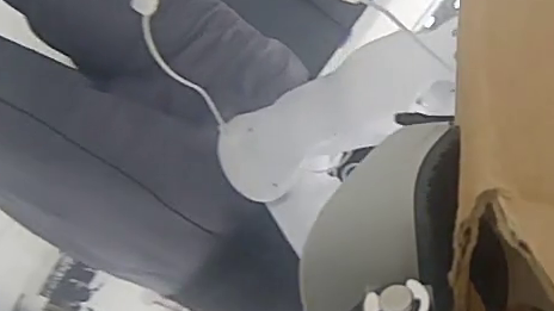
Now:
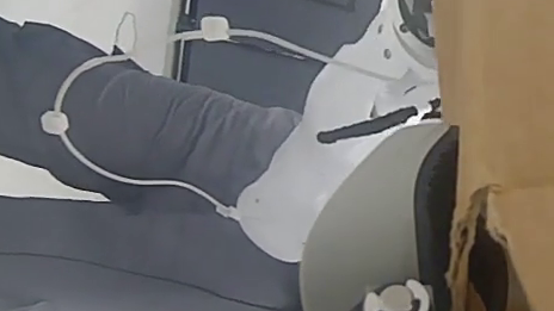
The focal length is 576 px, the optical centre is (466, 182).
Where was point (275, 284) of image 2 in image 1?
[219, 209]
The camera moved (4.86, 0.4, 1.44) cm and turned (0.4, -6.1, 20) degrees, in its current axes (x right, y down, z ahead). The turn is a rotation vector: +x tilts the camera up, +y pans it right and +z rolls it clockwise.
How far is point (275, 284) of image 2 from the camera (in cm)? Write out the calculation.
Match in image 1: (219, 209)
Lens distortion: small
With the camera's turn undone = (219, 209) rotated by (-0.4, 6.1, -20) degrees = (311, 281)
Shift in x = 311 - 275 = 36 px
Pixels from centre = 311 - 466 = -155 px
Depth = (focal length * move right - pixels from centre * move ahead) / shift = (576 * 4.86 - (-155) * 1.44) / 36 = (2799.36 - (-223.2)) / 36 = 3022.56 / 36 = 84.0 cm
